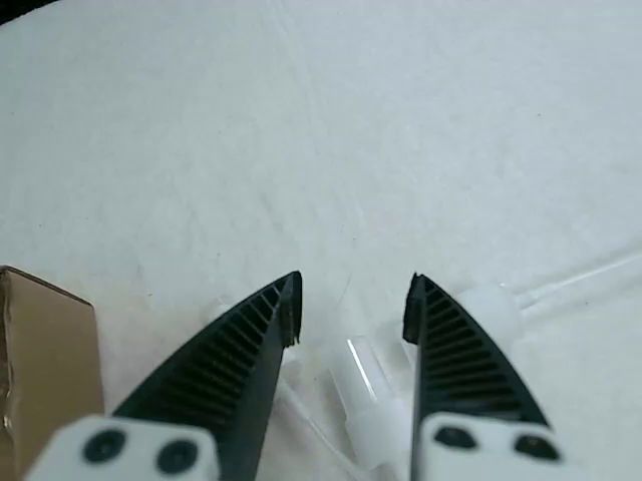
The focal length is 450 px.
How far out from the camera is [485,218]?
8.15 inches

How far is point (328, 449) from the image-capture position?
0.177 m

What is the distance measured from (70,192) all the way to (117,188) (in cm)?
3.0

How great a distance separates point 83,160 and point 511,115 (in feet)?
0.796

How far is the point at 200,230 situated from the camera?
9.25 inches

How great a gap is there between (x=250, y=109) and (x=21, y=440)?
19.4 cm

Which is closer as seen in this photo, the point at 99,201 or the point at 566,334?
the point at 566,334

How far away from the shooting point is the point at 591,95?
229 millimetres

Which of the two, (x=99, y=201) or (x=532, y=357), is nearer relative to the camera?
(x=532, y=357)

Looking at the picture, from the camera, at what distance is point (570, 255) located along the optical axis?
192mm

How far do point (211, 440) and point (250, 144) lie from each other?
200mm

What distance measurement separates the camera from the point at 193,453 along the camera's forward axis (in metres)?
0.072

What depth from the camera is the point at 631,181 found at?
0.203m

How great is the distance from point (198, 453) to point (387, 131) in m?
0.197

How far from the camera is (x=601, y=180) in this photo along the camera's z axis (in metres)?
0.206

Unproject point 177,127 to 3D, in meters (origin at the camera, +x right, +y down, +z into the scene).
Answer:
(-0.083, -0.064, 0.273)

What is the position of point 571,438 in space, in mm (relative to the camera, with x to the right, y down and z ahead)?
(93, 74, 165)

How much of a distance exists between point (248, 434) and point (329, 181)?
0.156 m

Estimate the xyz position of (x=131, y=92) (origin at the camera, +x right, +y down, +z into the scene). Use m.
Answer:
(-0.118, -0.091, 0.293)

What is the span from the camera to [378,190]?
223mm

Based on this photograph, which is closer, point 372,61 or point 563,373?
point 563,373
